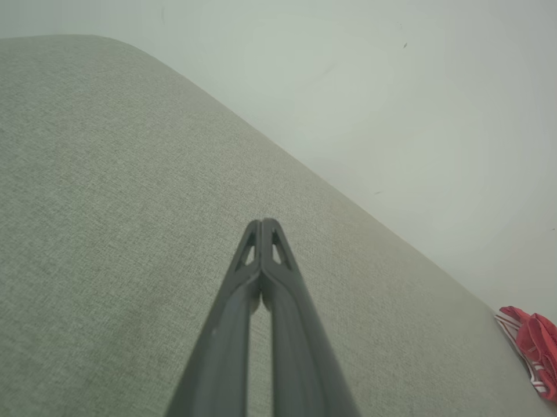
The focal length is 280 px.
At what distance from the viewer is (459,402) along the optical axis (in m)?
0.28

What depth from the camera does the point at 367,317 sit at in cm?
27.8

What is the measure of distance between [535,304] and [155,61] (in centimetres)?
111.7

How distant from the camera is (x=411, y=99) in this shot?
1.900 ft

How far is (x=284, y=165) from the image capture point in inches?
15.94

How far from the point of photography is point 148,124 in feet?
0.91

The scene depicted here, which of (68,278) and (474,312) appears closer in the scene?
(68,278)

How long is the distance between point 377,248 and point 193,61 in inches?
19.70

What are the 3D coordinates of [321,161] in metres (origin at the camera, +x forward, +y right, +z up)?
(0.652, 0.096, 0.106)

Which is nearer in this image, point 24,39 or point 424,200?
point 24,39

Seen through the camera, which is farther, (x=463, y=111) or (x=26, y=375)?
(x=463, y=111)

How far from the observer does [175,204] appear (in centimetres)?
22.5

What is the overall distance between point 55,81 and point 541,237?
98.0cm

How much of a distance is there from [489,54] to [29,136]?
69.9cm

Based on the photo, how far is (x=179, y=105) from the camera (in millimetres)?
349

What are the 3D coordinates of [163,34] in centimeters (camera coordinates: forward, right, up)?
(54.5, -22.6, 34.5)

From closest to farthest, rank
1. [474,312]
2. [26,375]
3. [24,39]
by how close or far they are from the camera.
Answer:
[26,375]
[24,39]
[474,312]

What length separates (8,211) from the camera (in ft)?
0.48

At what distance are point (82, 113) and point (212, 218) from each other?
5.82 inches

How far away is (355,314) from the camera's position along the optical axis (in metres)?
0.27

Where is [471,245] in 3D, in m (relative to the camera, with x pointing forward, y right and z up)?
(0.727, 0.486, -0.094)

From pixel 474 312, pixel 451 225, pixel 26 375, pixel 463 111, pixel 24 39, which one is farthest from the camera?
pixel 451 225

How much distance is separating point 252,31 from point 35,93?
42.7 cm
